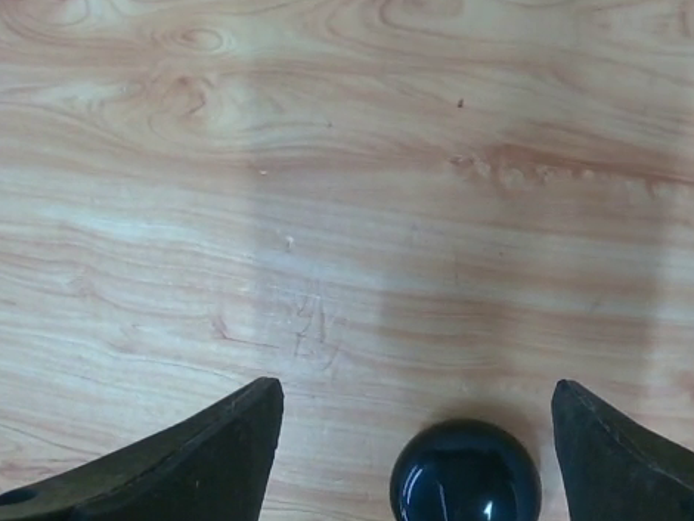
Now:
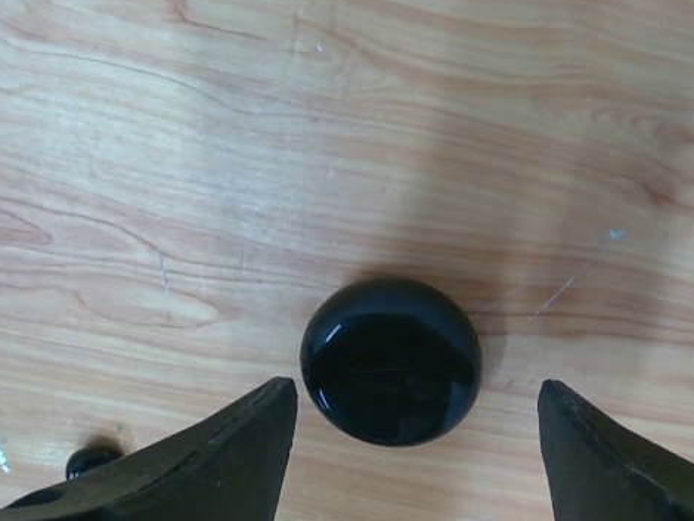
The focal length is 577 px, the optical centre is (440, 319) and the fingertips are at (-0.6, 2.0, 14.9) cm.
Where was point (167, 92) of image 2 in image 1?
[212, 381]
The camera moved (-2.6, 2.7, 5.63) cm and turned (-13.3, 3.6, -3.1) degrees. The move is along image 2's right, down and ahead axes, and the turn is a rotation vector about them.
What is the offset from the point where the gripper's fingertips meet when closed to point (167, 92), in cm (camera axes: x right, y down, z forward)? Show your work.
Same point in image 1: (212, 381)
Lens distortion: small
Corrected for the turn = (212, 381) rotated by (13.3, -3.6, 3.1) degrees = (168, 232)
Parallax in y = 232 − 92 = 140 px
Pixels from centre = 232 − 319 = -87 px
Depth = (focal length × move down − pixels from centre × move ahead) / parallax = (577 × 2.7 − (-87) × 5.63) / 140 = (1557.9 − (-489.81)) / 140 = 2047.71 / 140 = 14.6 cm
Right of the camera = (x − centre x) × depth / focal length = (167 − 440) × 14.6 / 577 = -6.9 cm
Down from the camera = (y − centre y) × depth / focal length = (92 − 319) × 14.6 / 577 = -5.7 cm
From the fingertips = (right, down, depth) − fingertips = (-6.9, -5.7, 14.6) − (-0.6, 2.0, 14.9) = (-6.3, -7.7, -0.3) cm
Between the fingers? no
